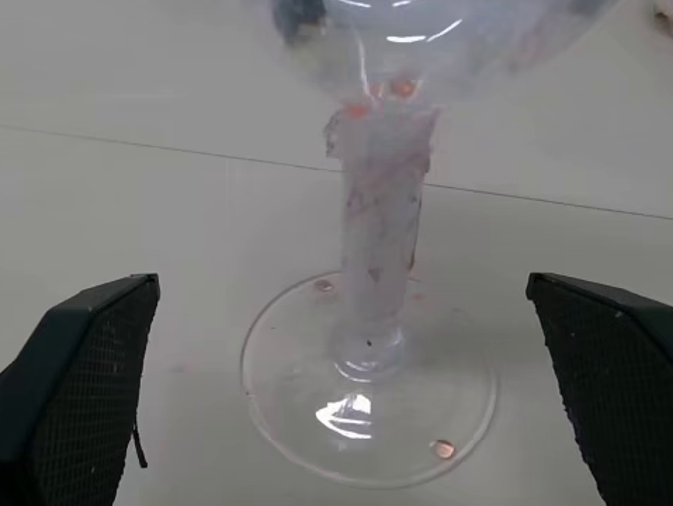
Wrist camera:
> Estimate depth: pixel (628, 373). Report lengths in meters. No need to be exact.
Depth: 0.08 m.
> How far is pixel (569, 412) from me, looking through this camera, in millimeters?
Estimated at 94 mm.
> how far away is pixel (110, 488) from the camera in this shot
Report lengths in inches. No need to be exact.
It's about 3 in away.
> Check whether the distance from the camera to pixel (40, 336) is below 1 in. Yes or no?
no
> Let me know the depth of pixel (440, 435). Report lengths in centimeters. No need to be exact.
Around 16 cm.
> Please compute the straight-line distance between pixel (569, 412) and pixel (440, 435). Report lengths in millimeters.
Somewhere around 76 mm.
